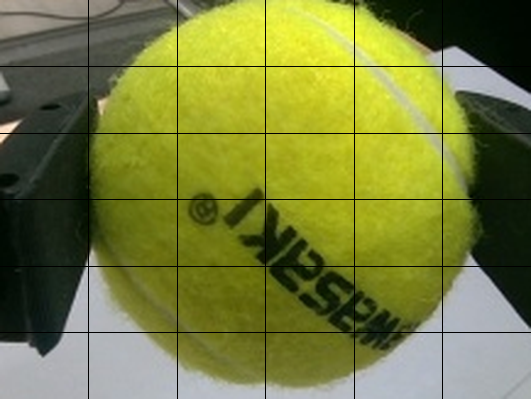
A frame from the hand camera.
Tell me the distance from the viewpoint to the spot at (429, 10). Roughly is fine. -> 146cm
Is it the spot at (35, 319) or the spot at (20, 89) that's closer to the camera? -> the spot at (35, 319)
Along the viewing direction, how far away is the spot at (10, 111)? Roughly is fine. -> 146cm
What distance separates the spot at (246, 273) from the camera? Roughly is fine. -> 8cm
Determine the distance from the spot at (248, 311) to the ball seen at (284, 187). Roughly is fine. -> 2cm
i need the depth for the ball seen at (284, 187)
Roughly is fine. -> 8cm
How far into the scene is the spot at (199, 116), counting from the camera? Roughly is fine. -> 8cm
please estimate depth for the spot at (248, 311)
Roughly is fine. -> 8cm
